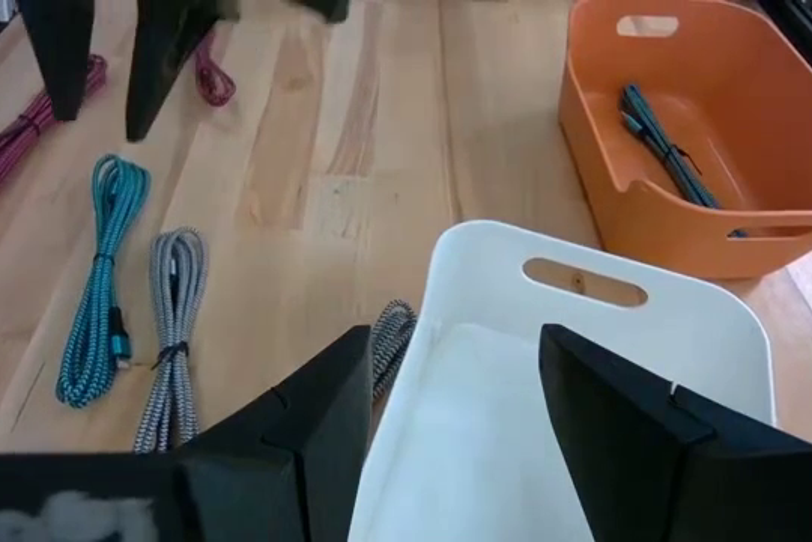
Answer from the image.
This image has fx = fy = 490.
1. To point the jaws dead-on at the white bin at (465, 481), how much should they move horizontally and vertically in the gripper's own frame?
0.9 centimetres right, 11.7 centimetres down.
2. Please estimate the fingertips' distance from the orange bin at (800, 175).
31.2 centimetres.
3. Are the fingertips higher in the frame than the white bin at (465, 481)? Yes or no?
Yes.
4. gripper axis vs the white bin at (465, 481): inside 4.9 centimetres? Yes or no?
No.
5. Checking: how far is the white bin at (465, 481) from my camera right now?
22.8 centimetres.
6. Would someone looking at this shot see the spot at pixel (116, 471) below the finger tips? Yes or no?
Yes.
